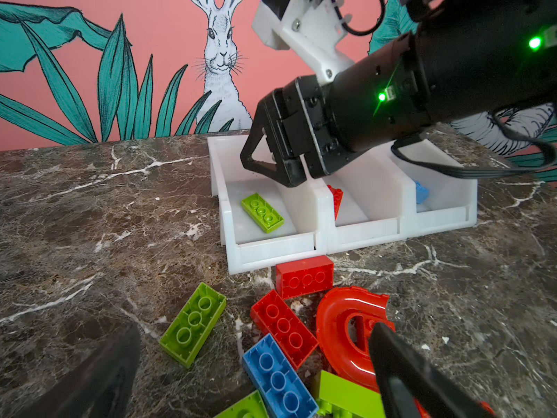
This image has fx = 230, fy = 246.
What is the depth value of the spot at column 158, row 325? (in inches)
9.1 in
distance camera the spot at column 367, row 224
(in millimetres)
312 mm
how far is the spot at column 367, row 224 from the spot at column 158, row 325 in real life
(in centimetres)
26.4 cm
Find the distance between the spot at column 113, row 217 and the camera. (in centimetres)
30.3 cm
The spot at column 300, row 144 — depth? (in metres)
0.169 m
